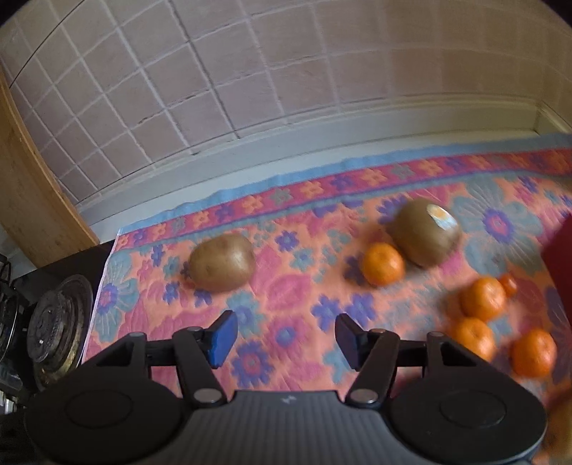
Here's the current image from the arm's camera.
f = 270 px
| which nearer the flowered cloth or the mandarin | the mandarin |
| distance between the mandarin located at (383, 264) and the flowered cloth located at (293, 285) | 0.088 m |
| the brown kiwi width, estimated | 0.068 m |
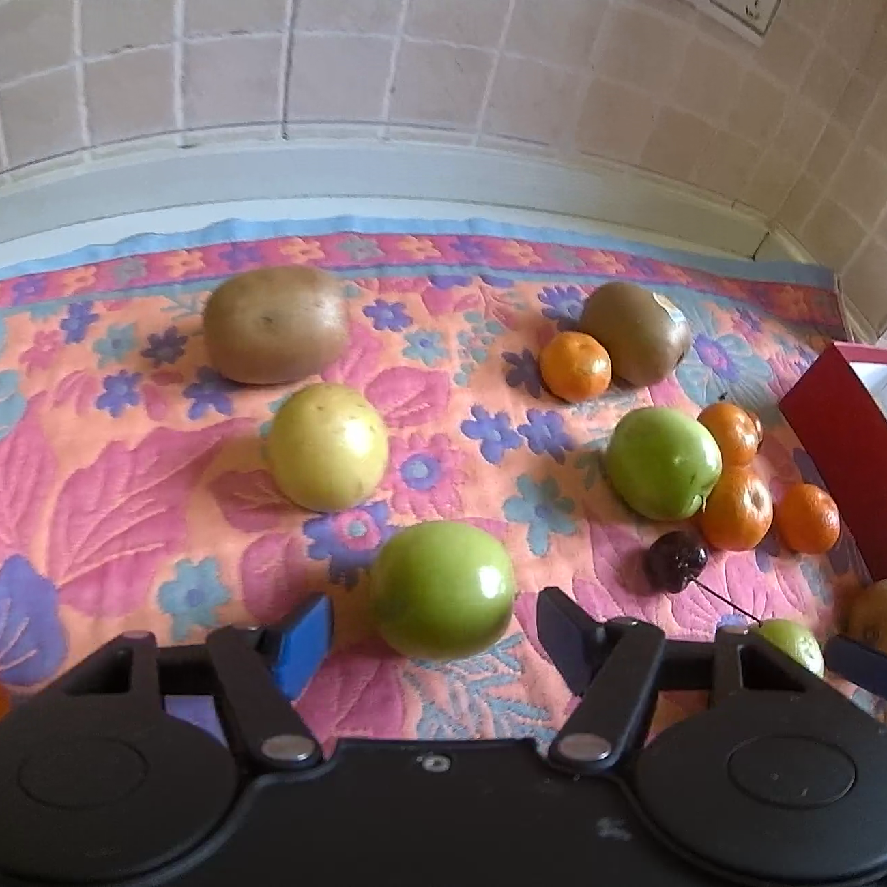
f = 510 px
| the round green apple width, estimated | 0.047 m |
